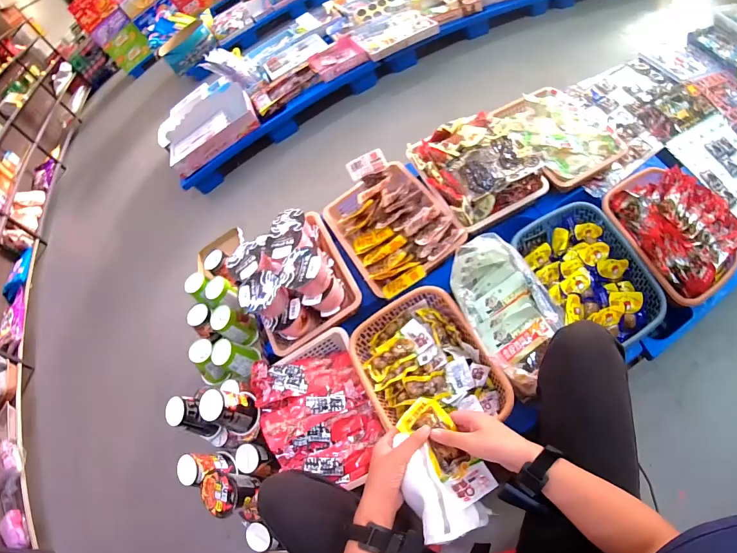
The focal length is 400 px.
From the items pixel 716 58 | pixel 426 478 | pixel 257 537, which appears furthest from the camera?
pixel 716 58

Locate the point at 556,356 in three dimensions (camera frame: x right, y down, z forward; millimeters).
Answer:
(252, 103, 482)

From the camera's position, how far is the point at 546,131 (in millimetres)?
910

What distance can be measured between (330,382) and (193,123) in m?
1.348

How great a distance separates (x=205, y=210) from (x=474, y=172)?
3.892 feet

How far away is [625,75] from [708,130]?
14.04 inches

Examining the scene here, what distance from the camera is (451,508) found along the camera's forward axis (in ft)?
1.343

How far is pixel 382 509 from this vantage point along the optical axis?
1.370ft

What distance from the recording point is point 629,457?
15.05 inches

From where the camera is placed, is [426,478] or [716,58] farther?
[716,58]

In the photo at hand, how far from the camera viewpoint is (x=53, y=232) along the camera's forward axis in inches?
95.14

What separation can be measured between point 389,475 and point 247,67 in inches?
69.46

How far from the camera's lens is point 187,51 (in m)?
2.216

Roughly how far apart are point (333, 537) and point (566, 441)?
0.330 m

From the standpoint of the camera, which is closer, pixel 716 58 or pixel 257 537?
pixel 257 537

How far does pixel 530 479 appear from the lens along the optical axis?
0.390 meters

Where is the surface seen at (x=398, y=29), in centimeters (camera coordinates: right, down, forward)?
(10.9, -104.0, 142.8)

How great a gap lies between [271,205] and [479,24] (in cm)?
123.9

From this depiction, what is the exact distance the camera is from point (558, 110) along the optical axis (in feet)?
3.112

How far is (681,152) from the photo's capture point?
33.90 inches

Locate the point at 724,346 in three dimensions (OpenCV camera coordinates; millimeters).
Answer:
(937, 157, 718)

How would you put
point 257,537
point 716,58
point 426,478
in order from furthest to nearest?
point 716,58, point 257,537, point 426,478
